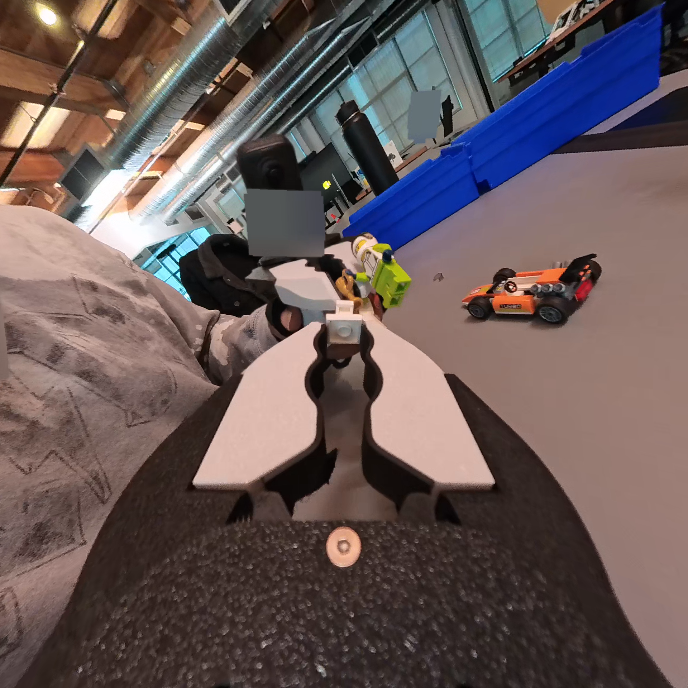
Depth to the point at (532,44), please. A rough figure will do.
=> 449 centimetres
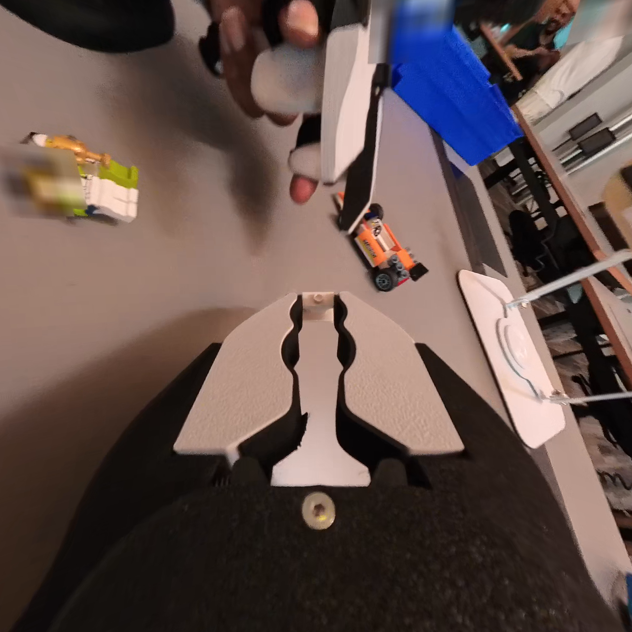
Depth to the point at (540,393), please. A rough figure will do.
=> 37 centimetres
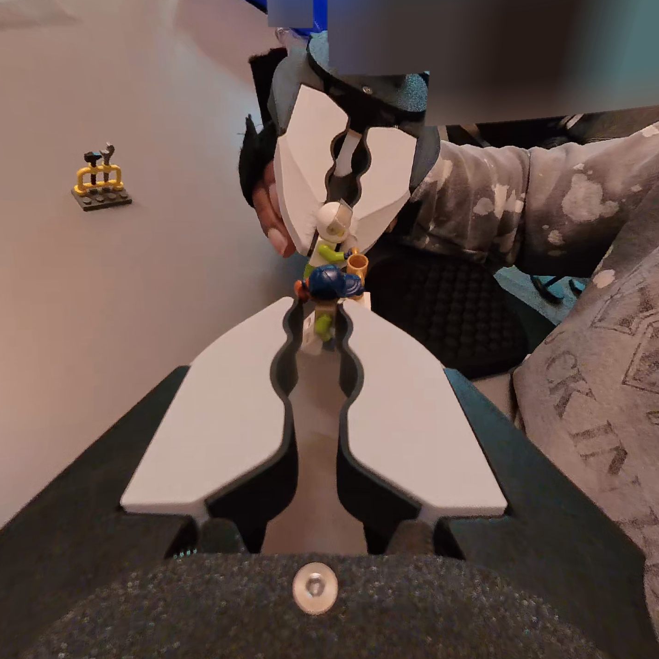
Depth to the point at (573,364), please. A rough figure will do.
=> 29 centimetres
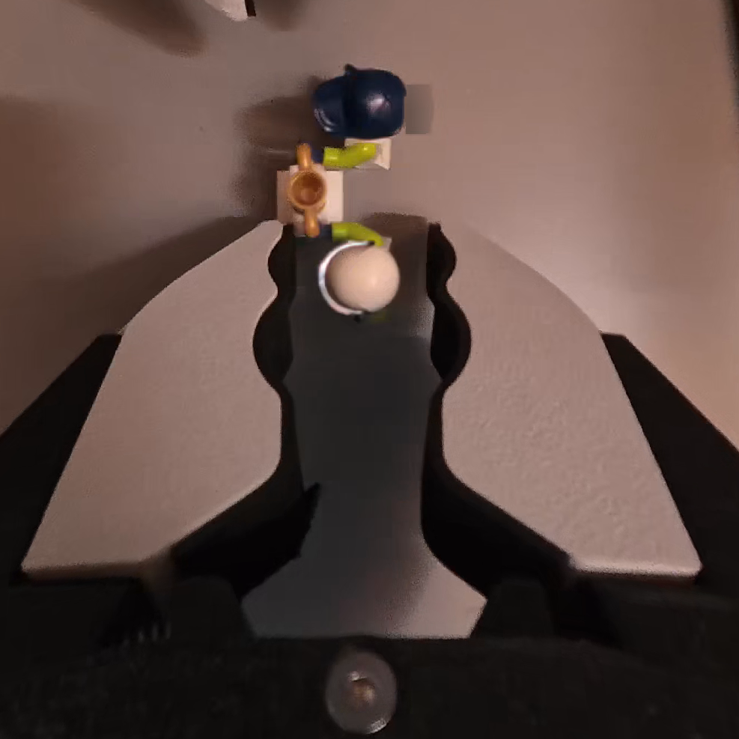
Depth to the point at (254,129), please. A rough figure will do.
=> 14 centimetres
